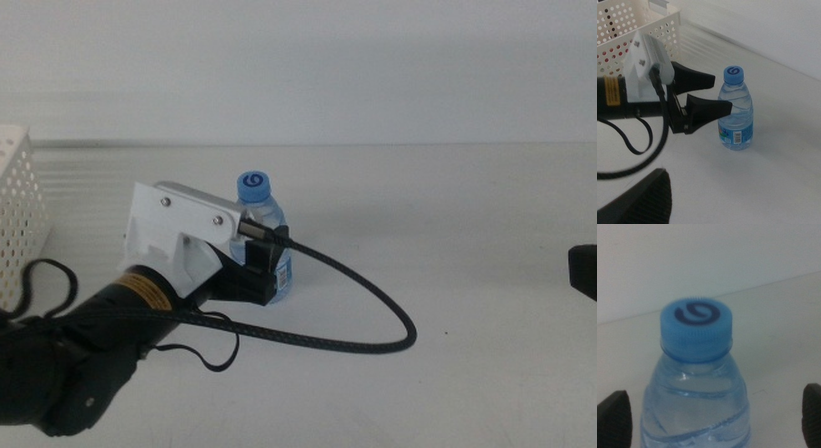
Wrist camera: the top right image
1. What forward advance puts the fingertips level with the bottle @ (736, 112)? Round it. Answer in a sentence.
Along where the gripper points, the separation between its tips and the bottle @ (736, 112) is 32 cm.
2. Should the hand be moved left or right to match up with the bottle @ (736, 112)? Answer in a sentence.
The bottle @ (736, 112) is positioned to the gripper's left.
